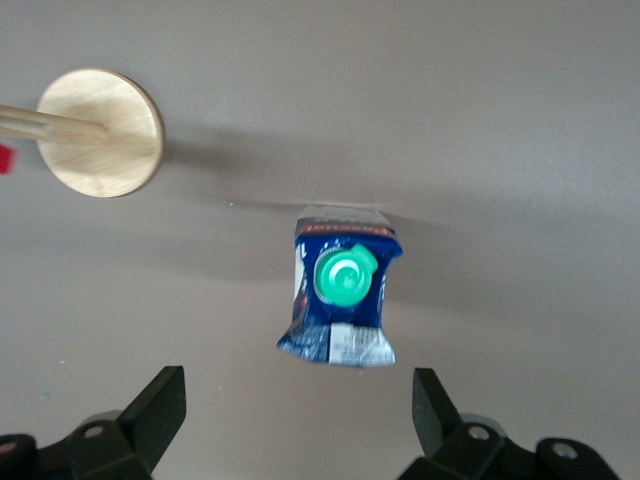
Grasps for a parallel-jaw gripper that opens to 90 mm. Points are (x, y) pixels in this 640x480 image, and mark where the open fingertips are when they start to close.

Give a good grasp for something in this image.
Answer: [[277, 281], [396, 288]]

